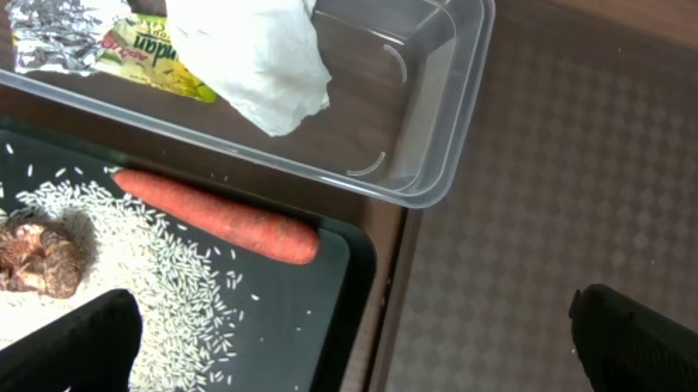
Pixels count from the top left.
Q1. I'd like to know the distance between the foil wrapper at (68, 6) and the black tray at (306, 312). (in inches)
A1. 9.7 inches

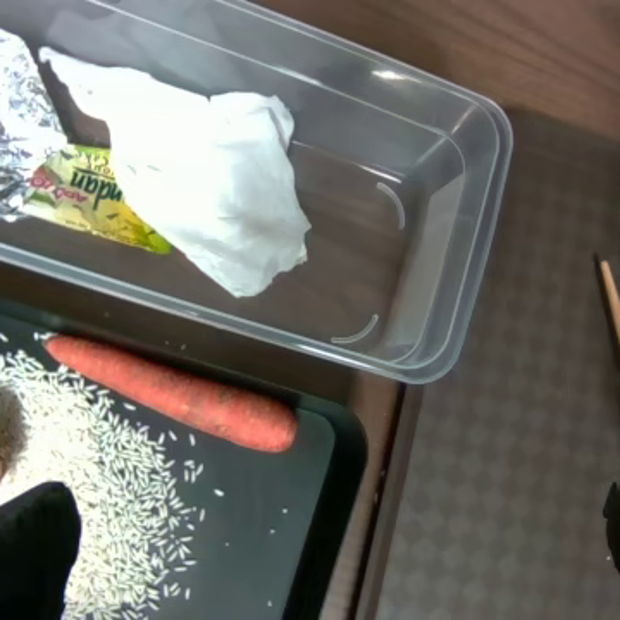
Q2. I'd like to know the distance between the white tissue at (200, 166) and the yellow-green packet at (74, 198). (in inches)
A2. 2.7 inches

